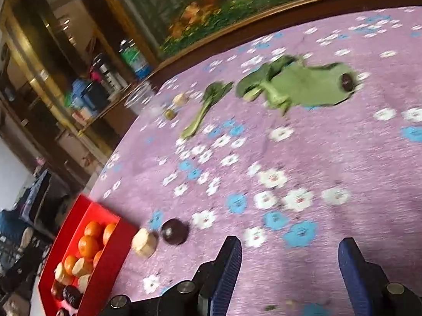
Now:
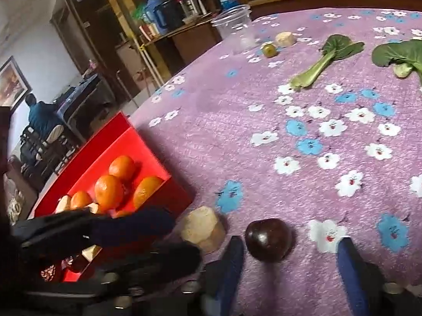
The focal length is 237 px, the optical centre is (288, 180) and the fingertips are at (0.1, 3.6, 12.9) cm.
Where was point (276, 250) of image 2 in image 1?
[176, 235]
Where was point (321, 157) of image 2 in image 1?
[199, 177]
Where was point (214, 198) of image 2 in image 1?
[149, 225]
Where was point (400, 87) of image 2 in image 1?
[249, 109]
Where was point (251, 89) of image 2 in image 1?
[161, 148]
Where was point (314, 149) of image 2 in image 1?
[196, 174]
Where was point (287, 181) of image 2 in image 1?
[182, 198]
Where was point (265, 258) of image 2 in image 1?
[175, 243]
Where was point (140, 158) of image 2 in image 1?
[103, 220]
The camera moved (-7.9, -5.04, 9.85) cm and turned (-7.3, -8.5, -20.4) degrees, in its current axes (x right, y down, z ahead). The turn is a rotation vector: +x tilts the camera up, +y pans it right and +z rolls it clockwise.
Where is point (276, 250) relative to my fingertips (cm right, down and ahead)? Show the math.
Same point in image 1: (176, 235)
Lens distortion: significant, but it mostly cancels in the depth
Corrected for the turn = (176, 235) rotated by (7.3, 8.5, 20.4) degrees = (211, 169)
Parallax in y = 169 - 250 = -81 px
Pixels from centre = 169 - 180 = -11 px
Depth = (focal length × move down - pixels from centre × move ahead) / parallax = (237 × (-5.04) - (-11) × 9.85) / (-81) = (-1194.48 - (-108.35)) / (-81) = -1086.13 / (-81) = 13.4 cm
Right of the camera ≈ -0.7 cm
Down from the camera ≈ 4.1 cm
From the fingertips = (right, down, depth) - fingertips = (-0.7, 4.1, 13.4) - (0.1, 3.6, 12.9) = (-0.8, 0.5, 0.5) cm
Between the fingers? yes
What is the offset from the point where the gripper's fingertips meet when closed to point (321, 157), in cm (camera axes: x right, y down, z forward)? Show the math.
Same point in image 1: (199, 177)
Lens distortion: too large to triangulate
Depth ≈ 18.1 cm
Right of the camera = (x - centre x) × depth / focal length = (321 - 288) × 18.1 / 237 = 2.5 cm
Down from the camera = (y - centre y) × depth / focal length = (157 - 180) × 18.1 / 237 = -1.8 cm
From the fingertips = (right, down, depth) - fingertips = (2.5, -1.8, 18.1) - (0.1, 3.6, 12.9) = (2.4, -5.4, 5.2) cm
Between the fingers? no
